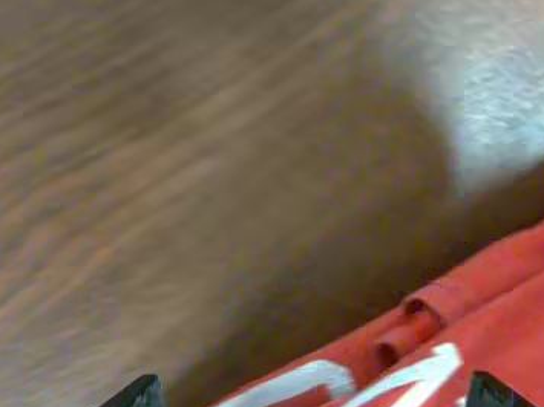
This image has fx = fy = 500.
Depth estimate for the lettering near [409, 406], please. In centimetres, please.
14 centimetres.
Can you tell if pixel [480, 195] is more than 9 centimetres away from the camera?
Yes.
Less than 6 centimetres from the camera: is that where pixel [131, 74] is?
No.
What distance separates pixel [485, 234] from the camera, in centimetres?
18 centimetres.
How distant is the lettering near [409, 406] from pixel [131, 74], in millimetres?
122 millimetres.
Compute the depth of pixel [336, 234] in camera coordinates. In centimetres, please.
16 centimetres.
